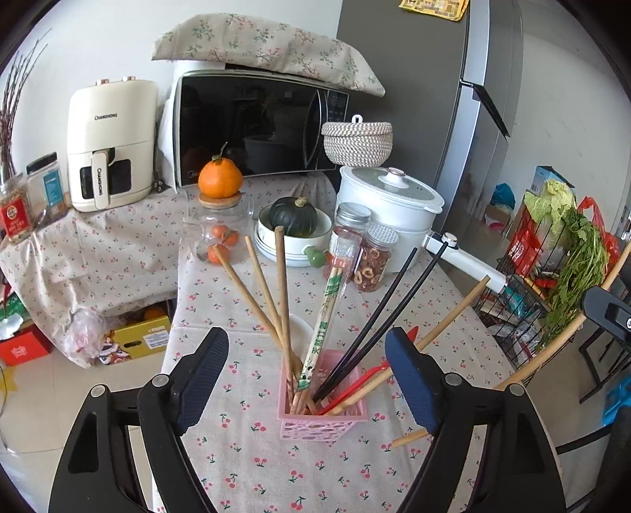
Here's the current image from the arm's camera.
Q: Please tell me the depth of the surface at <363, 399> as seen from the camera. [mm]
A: Around 190 millimetres
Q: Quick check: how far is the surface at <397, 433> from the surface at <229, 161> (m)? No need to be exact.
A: Around 0.50 metres
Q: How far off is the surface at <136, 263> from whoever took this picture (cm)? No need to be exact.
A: Around 48 centimetres
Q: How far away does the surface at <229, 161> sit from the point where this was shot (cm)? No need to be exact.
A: Around 39 centimetres
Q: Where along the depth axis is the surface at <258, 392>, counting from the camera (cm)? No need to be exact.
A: Around 28 centimetres
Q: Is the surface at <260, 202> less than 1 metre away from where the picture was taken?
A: Yep
